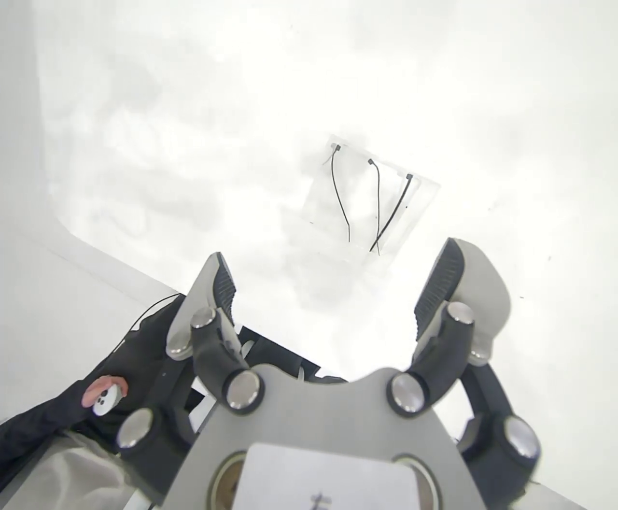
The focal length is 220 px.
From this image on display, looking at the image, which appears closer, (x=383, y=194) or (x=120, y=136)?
(x=383, y=194)

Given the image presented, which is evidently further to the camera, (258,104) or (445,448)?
(258,104)

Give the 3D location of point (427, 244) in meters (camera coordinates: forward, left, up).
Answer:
(0.221, -0.103, -0.006)

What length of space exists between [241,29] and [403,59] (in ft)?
0.460

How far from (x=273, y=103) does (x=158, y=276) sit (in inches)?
11.00

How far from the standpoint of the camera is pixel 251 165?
22.5cm

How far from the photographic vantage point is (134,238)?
28.6 centimetres

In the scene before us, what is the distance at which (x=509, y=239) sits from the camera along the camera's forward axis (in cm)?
20.6

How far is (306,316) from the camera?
283mm

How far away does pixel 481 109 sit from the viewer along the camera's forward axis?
0.573 ft

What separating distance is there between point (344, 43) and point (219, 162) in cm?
16.0

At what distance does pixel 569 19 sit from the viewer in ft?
0.483

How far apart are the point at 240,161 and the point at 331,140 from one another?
9.9cm

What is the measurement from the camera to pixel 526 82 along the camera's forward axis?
0.539 ft

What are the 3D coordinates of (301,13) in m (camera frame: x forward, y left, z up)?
(0.173, 0.021, 0.181)

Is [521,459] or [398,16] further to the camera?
[398,16]

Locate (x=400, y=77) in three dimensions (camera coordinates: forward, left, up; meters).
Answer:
(0.177, -0.060, 0.132)

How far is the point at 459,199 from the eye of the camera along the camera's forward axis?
0.659 ft

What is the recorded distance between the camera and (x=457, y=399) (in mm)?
287

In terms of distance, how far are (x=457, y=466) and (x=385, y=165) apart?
196mm

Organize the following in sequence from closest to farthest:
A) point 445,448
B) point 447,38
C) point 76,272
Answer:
point 445,448 → point 447,38 → point 76,272

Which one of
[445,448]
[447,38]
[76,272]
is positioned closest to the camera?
[445,448]

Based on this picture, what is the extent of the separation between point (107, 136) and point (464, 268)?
0.362 meters
